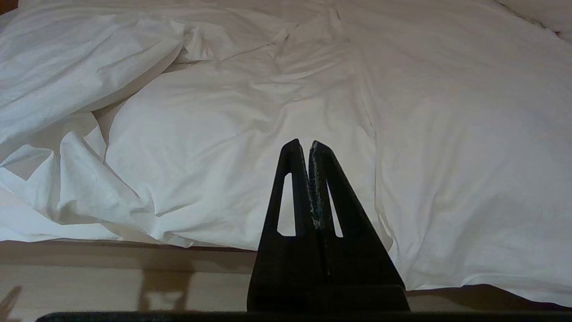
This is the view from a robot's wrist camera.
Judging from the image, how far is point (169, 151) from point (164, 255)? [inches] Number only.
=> 17.7
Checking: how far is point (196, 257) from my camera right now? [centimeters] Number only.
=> 78.4
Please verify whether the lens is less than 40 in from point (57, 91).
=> yep
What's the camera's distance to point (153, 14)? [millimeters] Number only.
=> 551
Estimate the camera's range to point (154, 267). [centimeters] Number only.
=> 85.6
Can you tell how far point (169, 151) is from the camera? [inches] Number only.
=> 17.9
